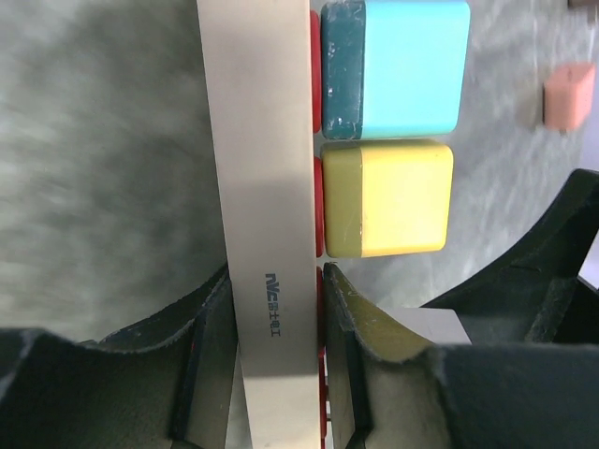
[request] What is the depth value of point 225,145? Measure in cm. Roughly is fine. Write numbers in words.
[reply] ten centimetres
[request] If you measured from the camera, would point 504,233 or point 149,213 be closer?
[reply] point 149,213
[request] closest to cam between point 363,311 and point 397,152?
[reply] point 363,311
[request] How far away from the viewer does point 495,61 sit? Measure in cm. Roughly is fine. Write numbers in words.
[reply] twenty-five centimetres
